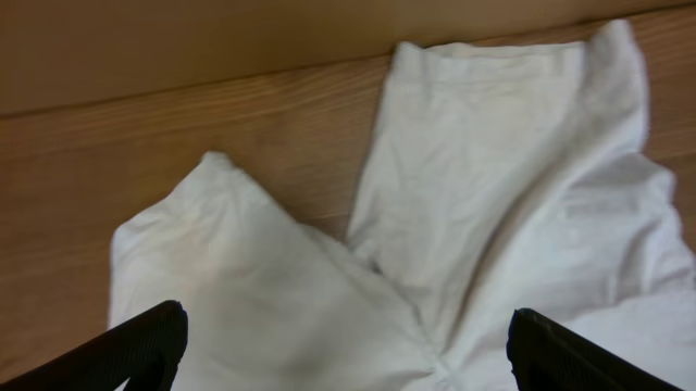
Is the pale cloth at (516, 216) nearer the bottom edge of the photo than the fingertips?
No
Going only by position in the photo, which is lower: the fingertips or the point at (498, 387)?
The point at (498, 387)
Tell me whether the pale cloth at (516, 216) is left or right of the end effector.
Right
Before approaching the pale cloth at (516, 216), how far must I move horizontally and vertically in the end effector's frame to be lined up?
Right 16.6 centimetres, then down 9.9 centimetres
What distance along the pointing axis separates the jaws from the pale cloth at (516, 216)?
Approx. 23.5 centimetres
